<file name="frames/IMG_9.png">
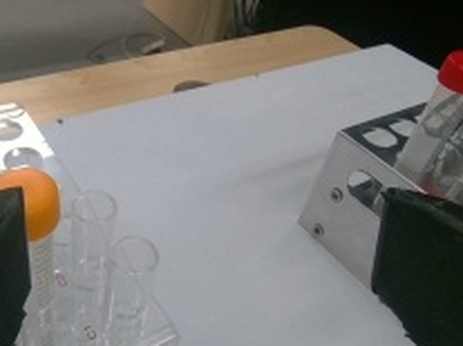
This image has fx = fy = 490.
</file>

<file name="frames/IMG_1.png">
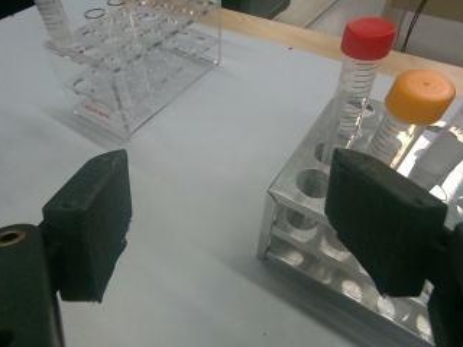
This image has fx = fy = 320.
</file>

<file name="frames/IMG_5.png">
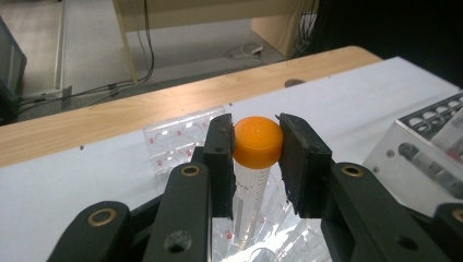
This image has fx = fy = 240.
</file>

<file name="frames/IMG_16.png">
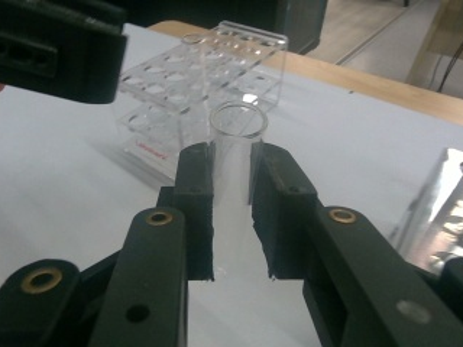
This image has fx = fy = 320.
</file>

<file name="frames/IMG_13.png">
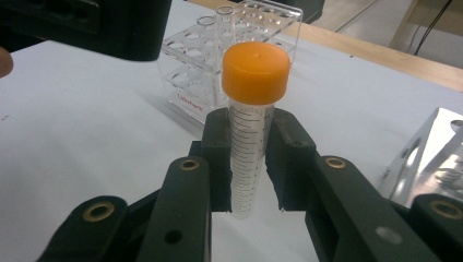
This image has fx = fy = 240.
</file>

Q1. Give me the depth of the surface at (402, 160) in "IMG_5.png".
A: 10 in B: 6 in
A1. A

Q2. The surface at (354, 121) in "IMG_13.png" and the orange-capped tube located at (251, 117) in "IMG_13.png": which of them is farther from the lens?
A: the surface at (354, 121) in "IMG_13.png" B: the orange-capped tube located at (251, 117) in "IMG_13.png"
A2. A

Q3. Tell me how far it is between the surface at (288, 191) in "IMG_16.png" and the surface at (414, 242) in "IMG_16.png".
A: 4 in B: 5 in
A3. A

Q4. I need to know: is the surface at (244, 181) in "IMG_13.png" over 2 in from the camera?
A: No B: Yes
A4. B

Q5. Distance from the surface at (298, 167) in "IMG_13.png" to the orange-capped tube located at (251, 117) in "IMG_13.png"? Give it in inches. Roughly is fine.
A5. 1 in.

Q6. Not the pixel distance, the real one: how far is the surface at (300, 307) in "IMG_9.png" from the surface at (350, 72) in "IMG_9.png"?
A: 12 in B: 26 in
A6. A

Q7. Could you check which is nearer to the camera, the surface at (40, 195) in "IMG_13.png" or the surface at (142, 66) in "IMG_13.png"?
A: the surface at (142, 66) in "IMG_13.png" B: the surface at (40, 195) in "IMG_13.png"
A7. B

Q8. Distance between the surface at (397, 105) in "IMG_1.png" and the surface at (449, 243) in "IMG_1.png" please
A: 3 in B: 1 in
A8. A

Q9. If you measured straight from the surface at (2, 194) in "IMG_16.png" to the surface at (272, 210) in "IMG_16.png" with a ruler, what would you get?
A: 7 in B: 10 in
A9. B

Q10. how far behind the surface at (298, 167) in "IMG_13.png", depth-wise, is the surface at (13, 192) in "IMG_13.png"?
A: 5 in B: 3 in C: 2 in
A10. A

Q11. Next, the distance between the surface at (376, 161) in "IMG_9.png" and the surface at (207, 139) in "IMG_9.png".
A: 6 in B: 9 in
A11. A

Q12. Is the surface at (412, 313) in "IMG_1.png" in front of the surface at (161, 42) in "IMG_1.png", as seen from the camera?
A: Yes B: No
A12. A

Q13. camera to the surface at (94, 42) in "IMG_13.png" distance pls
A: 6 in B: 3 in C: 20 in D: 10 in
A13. B

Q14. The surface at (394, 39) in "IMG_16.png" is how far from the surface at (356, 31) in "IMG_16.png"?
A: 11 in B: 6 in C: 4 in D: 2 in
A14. A

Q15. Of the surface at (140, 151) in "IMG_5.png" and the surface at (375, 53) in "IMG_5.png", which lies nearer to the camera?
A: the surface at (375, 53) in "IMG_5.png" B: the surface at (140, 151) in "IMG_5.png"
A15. B

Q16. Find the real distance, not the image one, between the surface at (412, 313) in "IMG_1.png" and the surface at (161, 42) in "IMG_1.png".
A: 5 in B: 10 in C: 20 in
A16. B

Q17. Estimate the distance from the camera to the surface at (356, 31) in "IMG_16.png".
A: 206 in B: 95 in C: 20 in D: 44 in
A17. B

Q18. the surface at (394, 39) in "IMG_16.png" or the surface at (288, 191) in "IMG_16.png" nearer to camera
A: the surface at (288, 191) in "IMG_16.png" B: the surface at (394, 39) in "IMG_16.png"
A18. A

